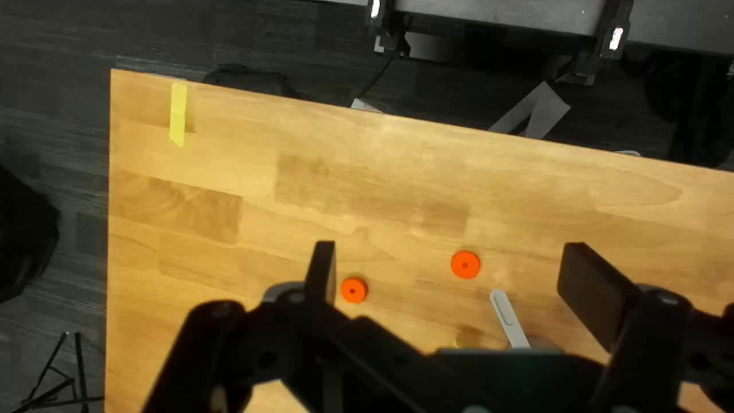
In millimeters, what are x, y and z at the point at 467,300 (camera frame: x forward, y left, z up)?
(562, -132, -123)

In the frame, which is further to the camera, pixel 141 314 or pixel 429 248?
pixel 141 314

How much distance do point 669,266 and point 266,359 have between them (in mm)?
545

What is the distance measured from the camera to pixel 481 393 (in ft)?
0.242

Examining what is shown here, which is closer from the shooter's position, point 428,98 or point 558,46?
point 558,46

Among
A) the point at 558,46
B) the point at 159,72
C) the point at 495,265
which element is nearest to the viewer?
the point at 495,265

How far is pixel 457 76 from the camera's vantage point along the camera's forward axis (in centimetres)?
120.2

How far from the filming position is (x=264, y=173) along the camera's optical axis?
1.945ft

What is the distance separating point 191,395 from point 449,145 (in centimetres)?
48.2

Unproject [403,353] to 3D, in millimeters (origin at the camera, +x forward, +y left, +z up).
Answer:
(87, -7, -30)

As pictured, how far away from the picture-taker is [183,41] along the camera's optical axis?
1385mm

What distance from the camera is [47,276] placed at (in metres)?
1.724

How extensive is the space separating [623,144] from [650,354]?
124.8 cm

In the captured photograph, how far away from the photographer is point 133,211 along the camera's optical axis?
65.5 cm

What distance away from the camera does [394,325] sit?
1.944 ft

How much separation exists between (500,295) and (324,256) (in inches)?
15.82

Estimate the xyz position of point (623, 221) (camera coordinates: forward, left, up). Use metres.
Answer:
(0.501, -0.303, -0.014)

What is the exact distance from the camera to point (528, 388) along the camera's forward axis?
85mm

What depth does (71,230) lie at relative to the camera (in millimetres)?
1651

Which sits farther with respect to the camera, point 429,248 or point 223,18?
point 223,18

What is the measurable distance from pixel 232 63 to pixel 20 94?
890 mm

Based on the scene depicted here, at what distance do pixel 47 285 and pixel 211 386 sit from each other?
2.118m

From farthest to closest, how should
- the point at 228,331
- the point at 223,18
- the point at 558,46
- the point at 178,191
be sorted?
the point at 223,18 > the point at 558,46 > the point at 178,191 > the point at 228,331
